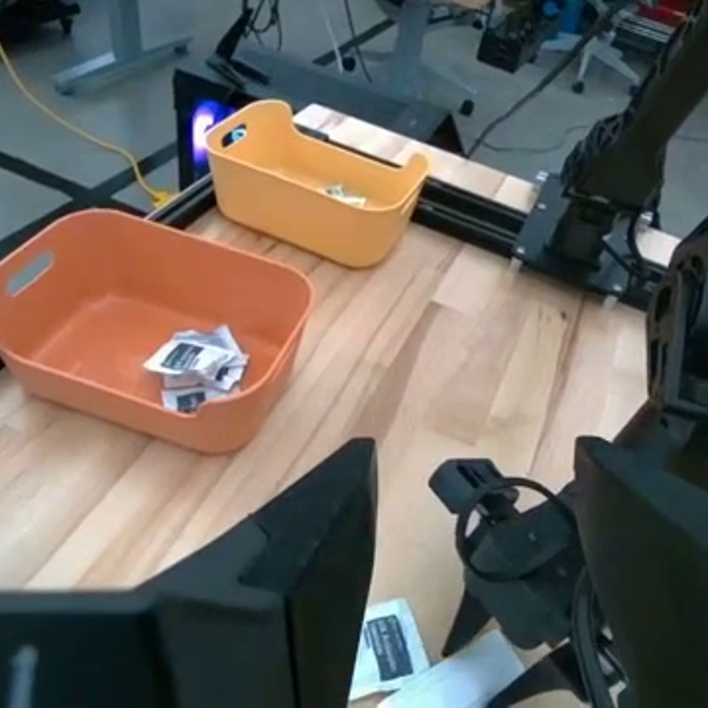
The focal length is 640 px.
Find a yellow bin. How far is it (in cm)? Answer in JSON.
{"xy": [256, 195], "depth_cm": 60.0}
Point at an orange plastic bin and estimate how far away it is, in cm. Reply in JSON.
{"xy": [113, 282], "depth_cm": 51.5}
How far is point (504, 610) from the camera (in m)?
0.284
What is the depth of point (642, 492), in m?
0.081
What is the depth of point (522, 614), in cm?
27.8
